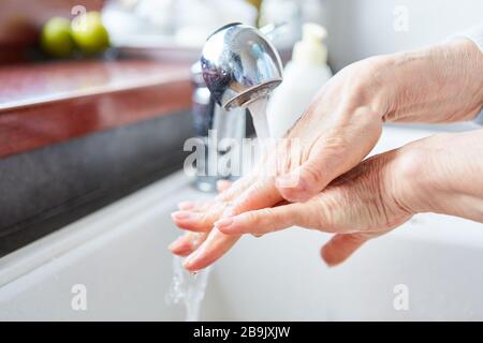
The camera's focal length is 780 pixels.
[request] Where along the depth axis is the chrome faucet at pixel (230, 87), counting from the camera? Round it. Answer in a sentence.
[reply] That's 30in.
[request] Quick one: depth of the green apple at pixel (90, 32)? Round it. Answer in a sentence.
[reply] That's 51in.
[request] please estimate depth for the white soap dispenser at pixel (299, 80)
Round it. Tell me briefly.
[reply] 43in.
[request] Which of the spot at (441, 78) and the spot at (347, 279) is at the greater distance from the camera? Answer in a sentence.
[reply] The spot at (347, 279) lies farther out.
